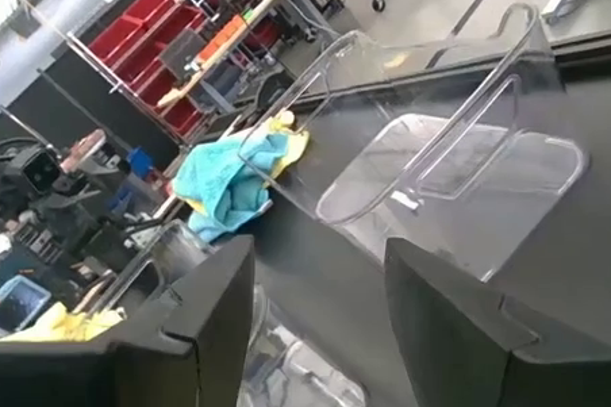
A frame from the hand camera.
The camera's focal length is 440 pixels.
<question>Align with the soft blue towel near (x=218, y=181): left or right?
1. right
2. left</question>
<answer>2</answer>
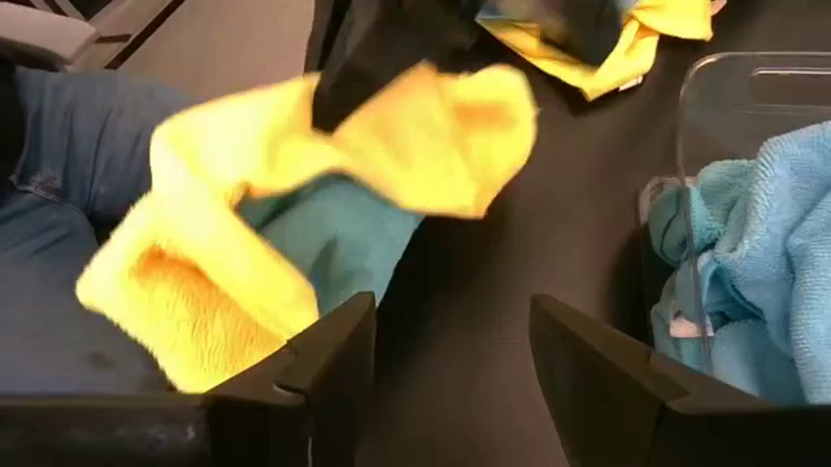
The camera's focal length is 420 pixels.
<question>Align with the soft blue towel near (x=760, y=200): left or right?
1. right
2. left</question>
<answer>1</answer>
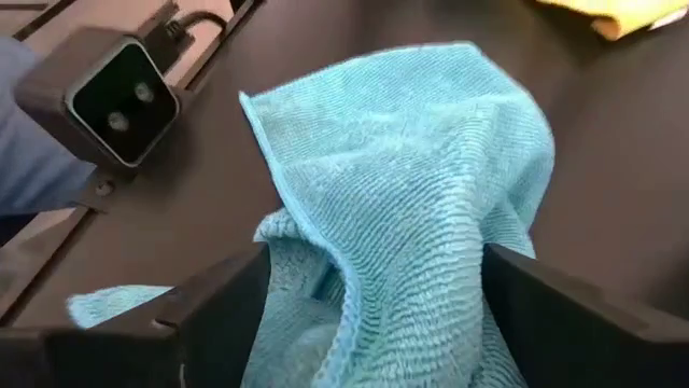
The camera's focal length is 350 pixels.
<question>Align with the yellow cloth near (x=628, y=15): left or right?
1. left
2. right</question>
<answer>2</answer>
